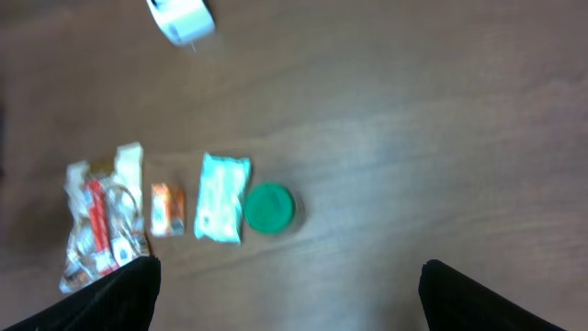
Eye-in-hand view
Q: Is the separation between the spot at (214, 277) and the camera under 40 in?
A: yes
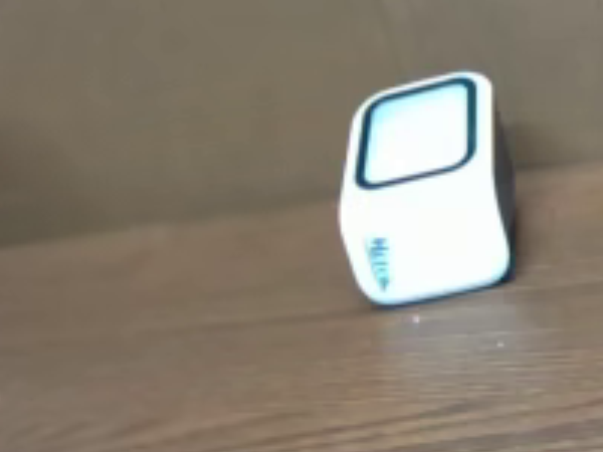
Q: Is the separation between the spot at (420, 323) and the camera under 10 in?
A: no
